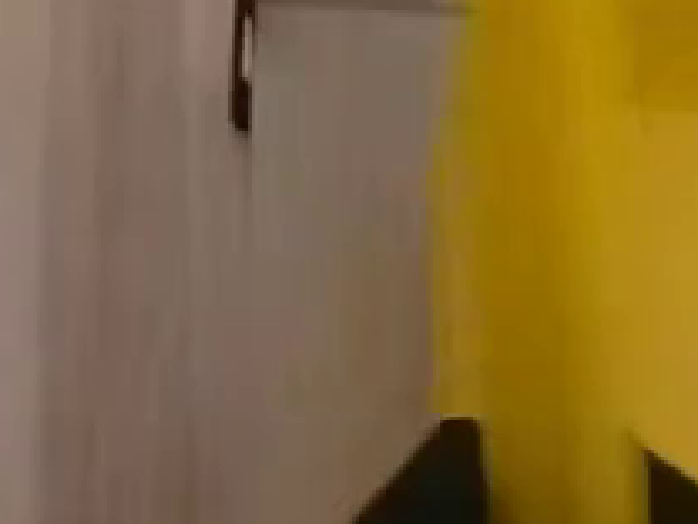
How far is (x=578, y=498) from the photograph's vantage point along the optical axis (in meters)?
0.080

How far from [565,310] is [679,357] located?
0.071 metres

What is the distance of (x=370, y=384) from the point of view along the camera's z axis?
0.212m

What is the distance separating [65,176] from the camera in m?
0.214

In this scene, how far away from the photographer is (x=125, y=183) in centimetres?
21.5

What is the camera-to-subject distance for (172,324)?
211mm

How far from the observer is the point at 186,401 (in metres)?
0.208

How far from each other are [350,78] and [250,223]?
0.037 metres

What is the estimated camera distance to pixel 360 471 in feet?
0.683

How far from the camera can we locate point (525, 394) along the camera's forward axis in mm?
90

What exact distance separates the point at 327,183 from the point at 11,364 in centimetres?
6.9

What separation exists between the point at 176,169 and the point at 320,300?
38 millimetres

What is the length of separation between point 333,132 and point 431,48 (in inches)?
1.11

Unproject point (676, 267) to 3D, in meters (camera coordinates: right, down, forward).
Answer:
(0.045, 0.001, 0.147)

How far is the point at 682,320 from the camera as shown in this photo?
0.147 m

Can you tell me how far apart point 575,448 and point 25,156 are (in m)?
0.158

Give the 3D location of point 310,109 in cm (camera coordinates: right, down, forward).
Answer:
(-0.7, -3.1, 22.2)

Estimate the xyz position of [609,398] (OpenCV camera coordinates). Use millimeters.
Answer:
(20, 10, 80)
